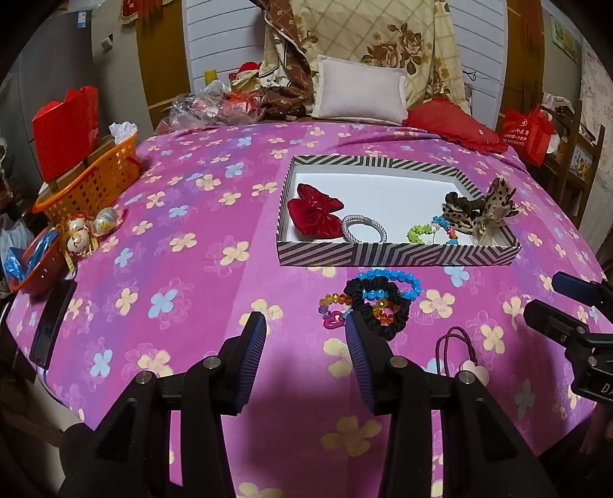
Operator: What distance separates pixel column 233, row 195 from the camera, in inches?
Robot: 14.7 in.
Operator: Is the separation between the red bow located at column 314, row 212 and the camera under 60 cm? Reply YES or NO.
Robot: YES.
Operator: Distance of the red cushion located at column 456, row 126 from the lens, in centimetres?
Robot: 61.6 cm.
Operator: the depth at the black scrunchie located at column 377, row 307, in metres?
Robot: 0.209 m.
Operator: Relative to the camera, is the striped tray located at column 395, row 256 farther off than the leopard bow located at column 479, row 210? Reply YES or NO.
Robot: NO.
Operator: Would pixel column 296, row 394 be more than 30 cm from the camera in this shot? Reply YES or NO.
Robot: NO.
